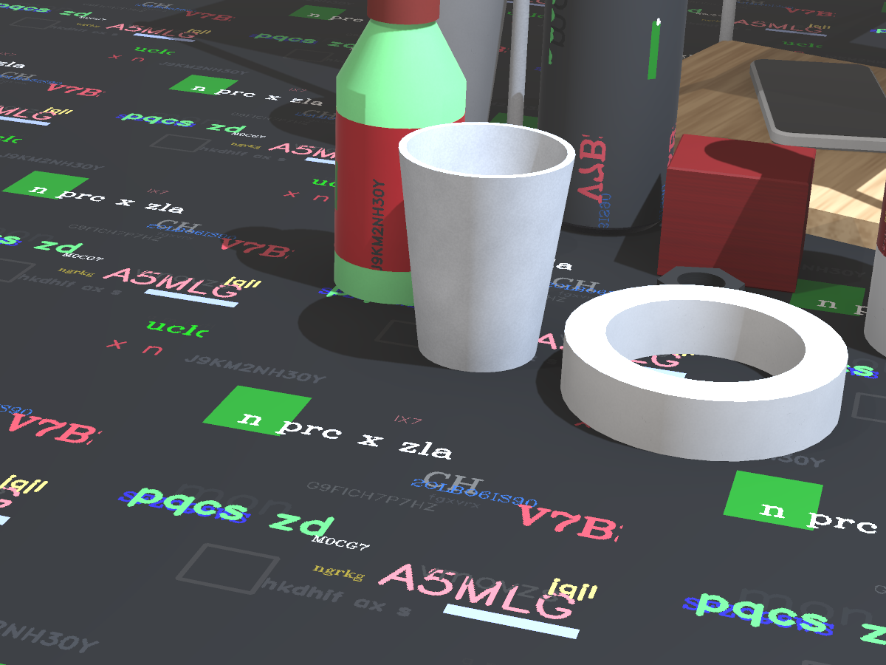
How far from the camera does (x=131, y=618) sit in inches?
20.71

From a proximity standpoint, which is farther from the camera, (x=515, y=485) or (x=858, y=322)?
(x=858, y=322)

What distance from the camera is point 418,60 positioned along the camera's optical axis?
71.5 centimetres

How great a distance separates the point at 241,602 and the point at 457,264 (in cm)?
18.4

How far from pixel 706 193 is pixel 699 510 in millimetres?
212

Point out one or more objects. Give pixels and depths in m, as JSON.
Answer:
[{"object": "cup", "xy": [482, 238], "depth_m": 0.660}]

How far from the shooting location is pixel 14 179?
87.5cm

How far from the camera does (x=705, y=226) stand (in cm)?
77.5

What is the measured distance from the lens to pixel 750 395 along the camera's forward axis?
62.6 cm

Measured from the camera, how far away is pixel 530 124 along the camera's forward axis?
991mm

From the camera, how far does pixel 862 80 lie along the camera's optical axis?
1.021 meters

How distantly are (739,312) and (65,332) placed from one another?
0.892ft

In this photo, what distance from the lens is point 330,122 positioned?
98.1 cm

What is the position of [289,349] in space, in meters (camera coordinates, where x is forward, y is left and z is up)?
(0.704, 0.061, -0.007)

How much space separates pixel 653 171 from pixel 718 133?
0.432 feet

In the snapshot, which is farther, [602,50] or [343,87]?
[602,50]

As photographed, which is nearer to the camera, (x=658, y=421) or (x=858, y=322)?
(x=658, y=421)

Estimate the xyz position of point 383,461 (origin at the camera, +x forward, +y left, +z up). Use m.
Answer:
(0.621, 0.021, -0.046)
